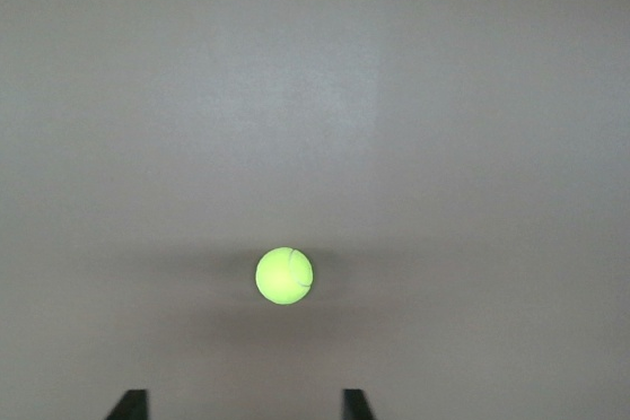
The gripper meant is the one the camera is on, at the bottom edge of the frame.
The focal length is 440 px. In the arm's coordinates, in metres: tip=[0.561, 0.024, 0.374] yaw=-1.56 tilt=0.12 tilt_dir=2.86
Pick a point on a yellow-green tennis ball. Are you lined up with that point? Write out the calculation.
Yellow-green tennis ball: at (285, 274)
Spot straight below the gripper: (274, 230)
Error right in the image ≈ 0.013 m
Error up in the image ≈ -0.038 m
Image right, in the arm's axes = (cos(yaw), sin(yaw)) = (cos(-1.56), sin(-1.56)) = (0.011, -1.000)
Image up, in the arm's axes = (-sin(yaw), cos(yaw)) = (1.000, 0.011)
Move = error right · image right + error up · image up = 0.013 · (0.011, -1.000) + (-0.038) · (1.000, 0.011) = (-0.038, -0.013) m
Goal = tip + move = (0.561, 0.024) + (-0.038, -0.013) = (0.523, 0.011) m
Length of the move = √((-0.038)² + (-0.013)²) = 0.040 m
Lined up (within 0.02 m)? 0.040 ≥ 0.02, so no
